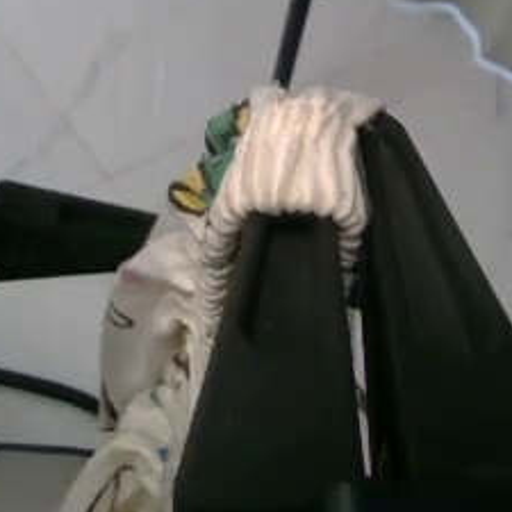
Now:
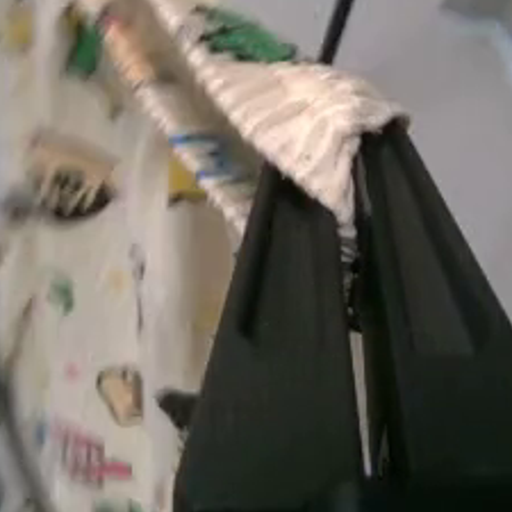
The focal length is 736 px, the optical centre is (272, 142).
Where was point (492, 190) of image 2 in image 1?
[472, 195]
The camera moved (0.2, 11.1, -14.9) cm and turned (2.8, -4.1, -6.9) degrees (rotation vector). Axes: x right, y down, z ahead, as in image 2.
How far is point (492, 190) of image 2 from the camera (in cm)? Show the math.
Match in image 1: (472, 195)
Lens distortion: small
With the camera's turn undone = (472, 195) rotated by (-2.8, 4.1, 6.9) degrees = (521, 260)
Shift in y = 260 - 190 = 70 px
Pixels from centre = 260 - 142 = 118 px
Depth = (focal length · move down - pixels from centre · move ahead) / shift = (736 · 11.1 - 118 · (-14.9)) / 70 = (8169.6 - (-1758.2)) / 70 = 9927.8 / 70 = 141.8 cm
